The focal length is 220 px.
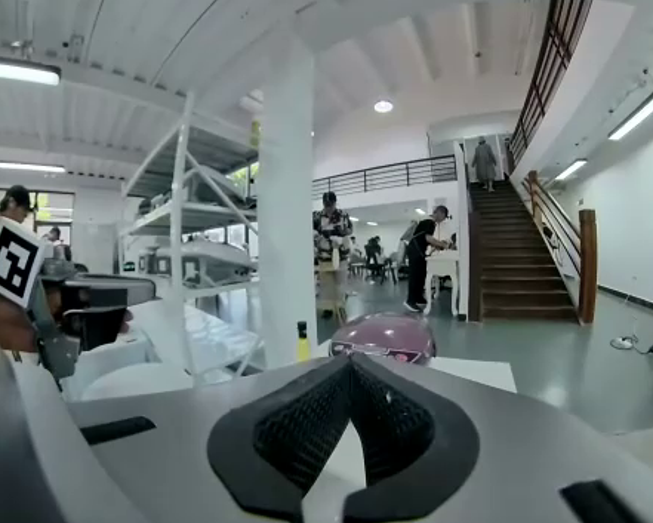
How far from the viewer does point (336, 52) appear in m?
4.45

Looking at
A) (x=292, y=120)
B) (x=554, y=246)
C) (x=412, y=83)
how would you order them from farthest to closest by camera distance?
(x=412, y=83)
(x=554, y=246)
(x=292, y=120)

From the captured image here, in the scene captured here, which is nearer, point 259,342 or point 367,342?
point 367,342

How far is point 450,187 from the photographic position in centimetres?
547.3

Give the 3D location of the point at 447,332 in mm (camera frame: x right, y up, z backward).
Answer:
(1298, -792, -2169)

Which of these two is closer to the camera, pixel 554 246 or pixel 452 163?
pixel 554 246

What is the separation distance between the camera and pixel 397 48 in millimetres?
4157

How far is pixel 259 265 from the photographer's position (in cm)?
125.5

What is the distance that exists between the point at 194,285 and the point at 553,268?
395.3 centimetres

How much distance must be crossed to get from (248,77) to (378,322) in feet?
6.77

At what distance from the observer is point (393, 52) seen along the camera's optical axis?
433.8 centimetres

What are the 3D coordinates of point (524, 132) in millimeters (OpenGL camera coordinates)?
(4027, 2635, -3110)

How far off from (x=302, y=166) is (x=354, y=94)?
7.03m

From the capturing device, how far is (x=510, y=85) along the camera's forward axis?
13.345 ft

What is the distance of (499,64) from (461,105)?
67.64 inches

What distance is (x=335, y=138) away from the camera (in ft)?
24.32

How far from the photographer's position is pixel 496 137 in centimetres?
492.1

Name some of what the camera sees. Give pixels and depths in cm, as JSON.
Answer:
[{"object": "rice cooker", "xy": [382, 337], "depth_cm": 52.4}]
